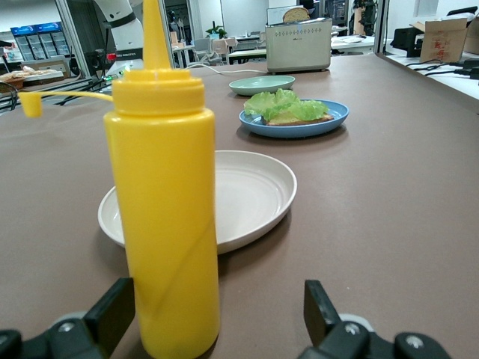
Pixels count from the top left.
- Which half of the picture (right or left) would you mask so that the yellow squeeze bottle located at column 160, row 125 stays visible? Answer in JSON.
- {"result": "right"}
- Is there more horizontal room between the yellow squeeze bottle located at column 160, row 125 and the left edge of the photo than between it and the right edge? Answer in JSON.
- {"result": "no"}
